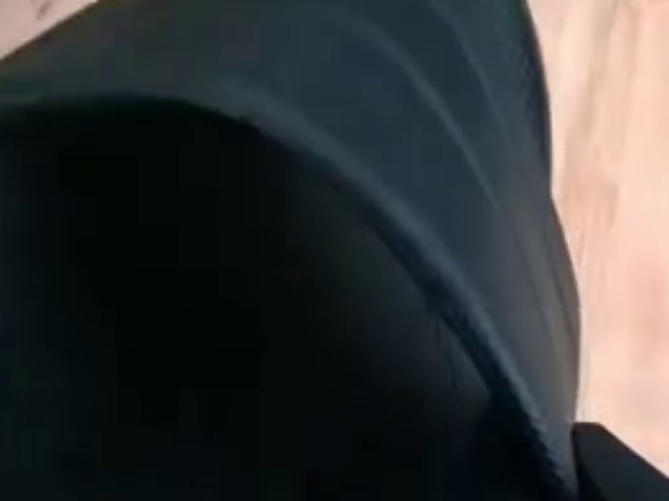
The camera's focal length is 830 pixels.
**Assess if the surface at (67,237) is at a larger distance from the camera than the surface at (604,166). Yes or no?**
no

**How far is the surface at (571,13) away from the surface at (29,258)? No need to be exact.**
0.33 m

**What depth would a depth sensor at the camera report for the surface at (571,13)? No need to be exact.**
0.40 m

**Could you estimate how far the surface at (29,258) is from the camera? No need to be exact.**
0.14 m

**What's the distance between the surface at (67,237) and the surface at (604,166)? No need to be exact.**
0.24 m

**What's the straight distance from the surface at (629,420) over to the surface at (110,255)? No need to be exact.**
0.17 m

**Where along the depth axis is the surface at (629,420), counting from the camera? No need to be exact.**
0.25 m

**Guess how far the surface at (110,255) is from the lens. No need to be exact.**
0.15 m

